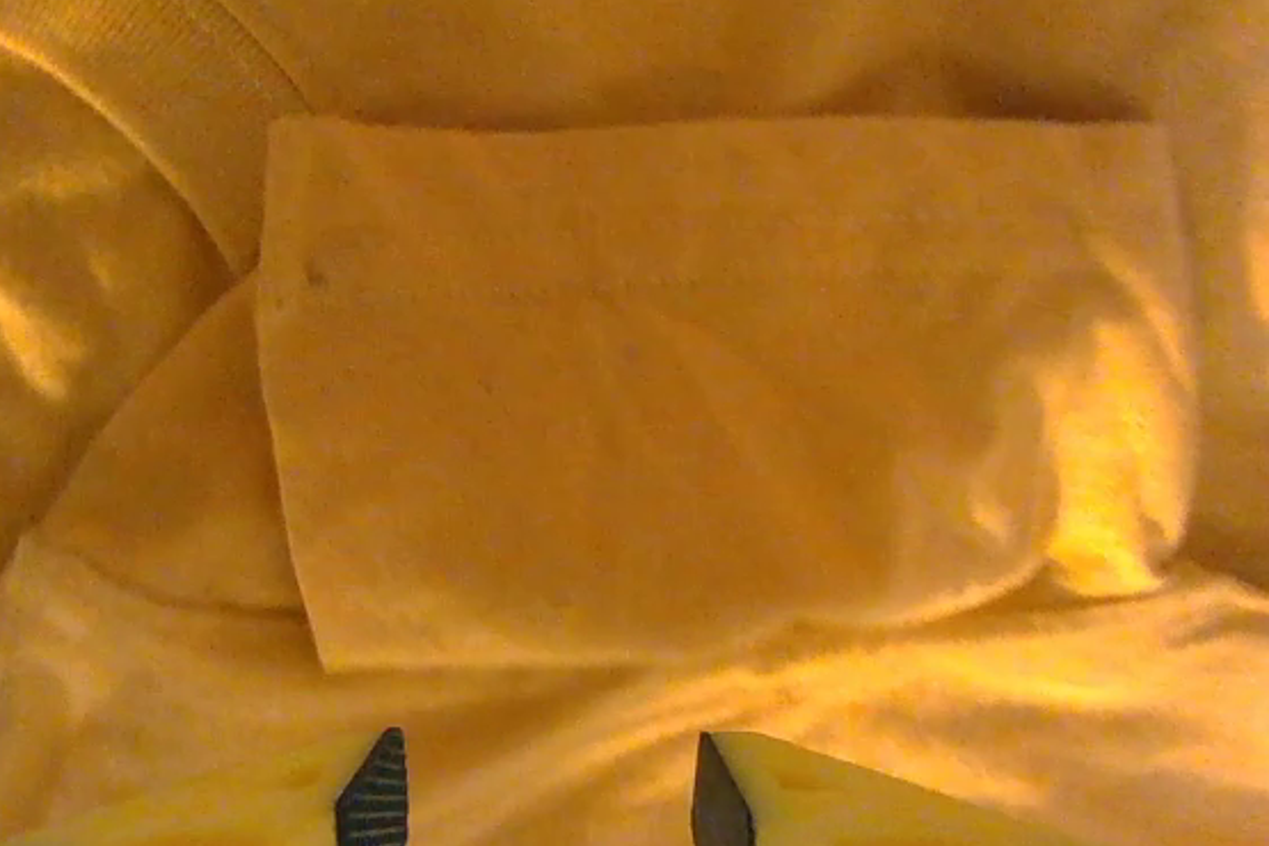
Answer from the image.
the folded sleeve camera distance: 0.13 m
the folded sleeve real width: 0.07 m
